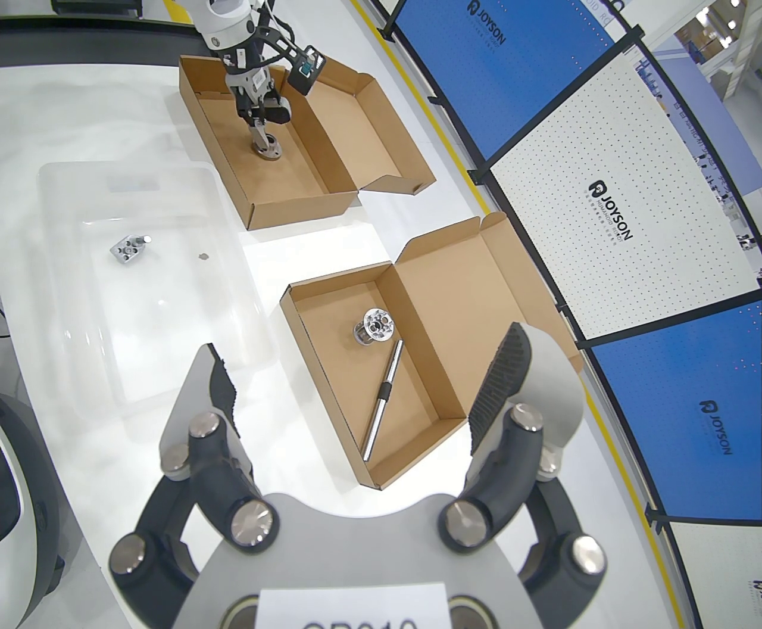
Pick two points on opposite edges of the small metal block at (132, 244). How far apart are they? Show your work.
Actual size ≈ 4.6 cm
Endpoints: (116, 258), (144, 235)
Apparent size = √((144 - 116)² + (258 - 235)²) = 36 px
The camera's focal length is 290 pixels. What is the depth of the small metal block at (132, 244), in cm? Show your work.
Distance from the camera = focal length × actual size / apparent size = 290 × 4.6 / 36 = 37.1 cm
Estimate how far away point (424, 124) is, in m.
1.73
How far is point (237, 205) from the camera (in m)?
0.46
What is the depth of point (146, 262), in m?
0.39
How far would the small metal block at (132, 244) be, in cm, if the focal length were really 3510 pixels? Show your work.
Distance from the camera = focal length × actual size / apparent size = 3510 × 4.6 / 36 = 448.5 cm
